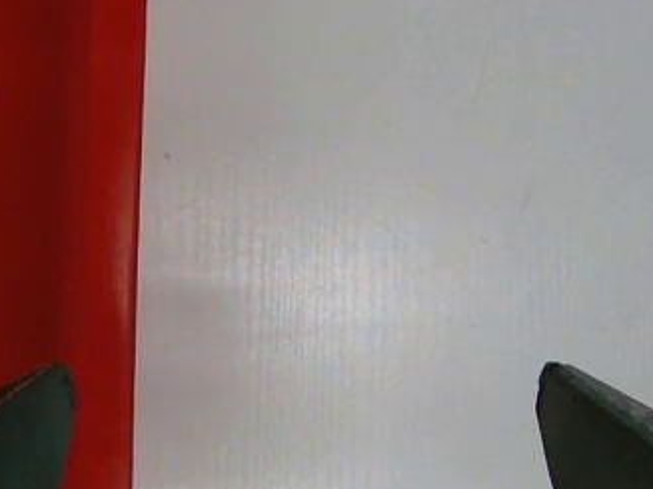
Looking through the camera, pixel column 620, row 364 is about 324 mm away.
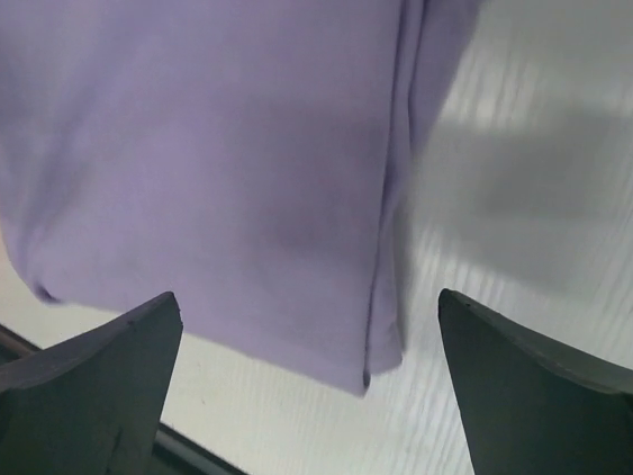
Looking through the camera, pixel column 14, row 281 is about 347 mm away.
